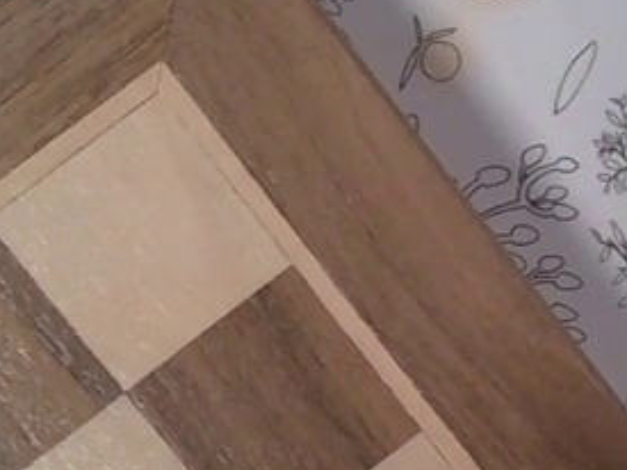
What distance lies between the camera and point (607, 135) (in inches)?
6.40

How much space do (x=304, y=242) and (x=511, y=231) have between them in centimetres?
4.1

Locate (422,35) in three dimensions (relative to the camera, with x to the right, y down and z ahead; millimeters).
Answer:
(19, -34, 165)

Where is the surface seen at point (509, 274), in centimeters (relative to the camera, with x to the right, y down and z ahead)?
(2.9, 0.6, 14.1)

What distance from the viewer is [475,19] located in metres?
0.164

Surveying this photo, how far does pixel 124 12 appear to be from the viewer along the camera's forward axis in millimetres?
144

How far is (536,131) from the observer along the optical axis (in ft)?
0.537

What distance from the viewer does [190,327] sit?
0.145m

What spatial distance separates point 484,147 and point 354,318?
42 mm

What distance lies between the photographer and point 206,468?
0.145 metres

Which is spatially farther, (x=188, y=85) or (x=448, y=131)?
(x=448, y=131)

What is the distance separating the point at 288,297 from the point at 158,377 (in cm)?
2.2

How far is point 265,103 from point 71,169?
0.028 meters

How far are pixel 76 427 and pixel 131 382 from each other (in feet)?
0.033

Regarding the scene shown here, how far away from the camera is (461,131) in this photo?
16.5 cm

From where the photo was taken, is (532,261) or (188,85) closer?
(188,85)

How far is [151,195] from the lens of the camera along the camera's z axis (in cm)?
14.5

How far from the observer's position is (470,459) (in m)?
0.142

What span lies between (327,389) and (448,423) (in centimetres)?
1.8

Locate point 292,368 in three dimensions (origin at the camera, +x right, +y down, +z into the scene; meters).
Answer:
(-0.002, 0.019, 0.144)
